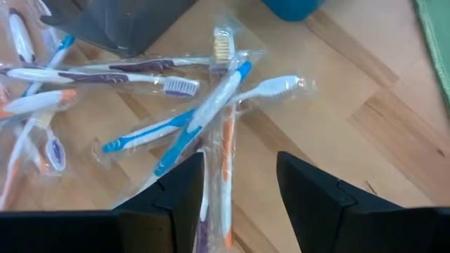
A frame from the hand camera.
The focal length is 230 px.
Q: Which direction, right or left, gets the toothbrush near (204, 115) over to the orange accent near (69, 93)? Format: JSON
A: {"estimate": "left"}
Q: Looking at the photo, should the gripper move up or down to decrease its distance from the orange accent near (69, 93)? Format: JSON
A: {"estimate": "up"}
